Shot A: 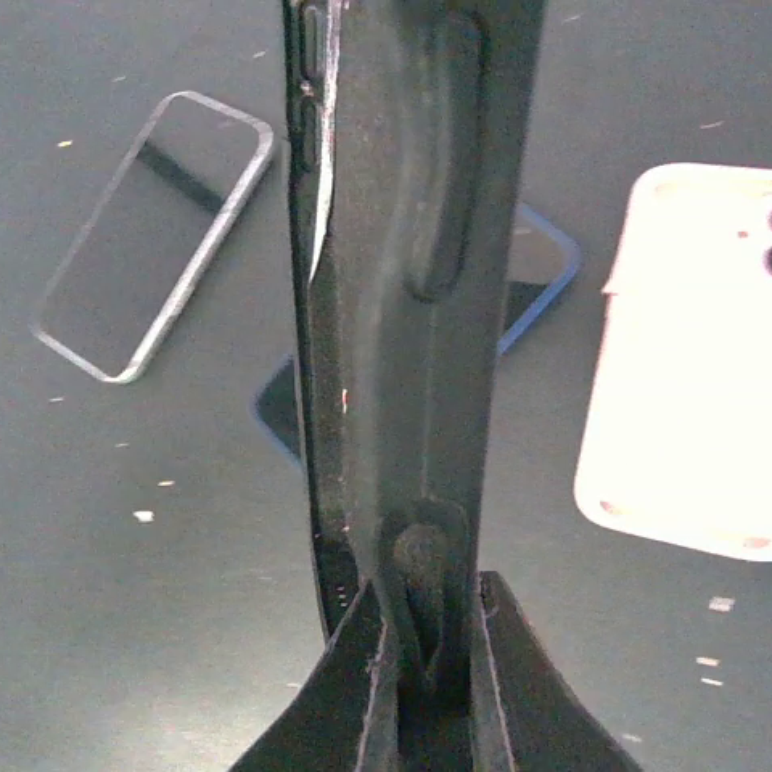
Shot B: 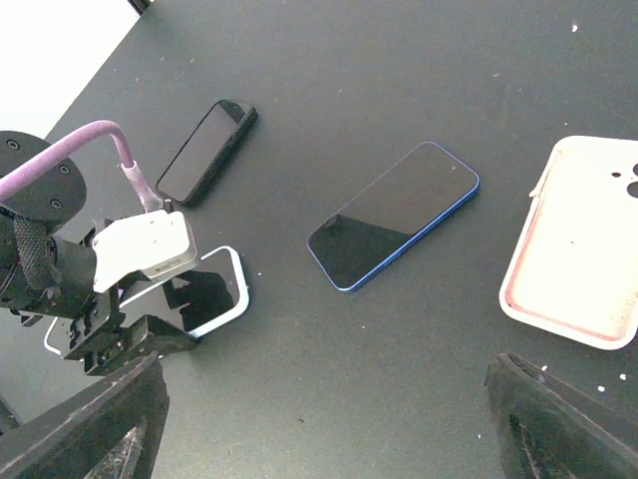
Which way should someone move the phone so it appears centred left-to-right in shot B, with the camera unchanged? left
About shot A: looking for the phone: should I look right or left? left
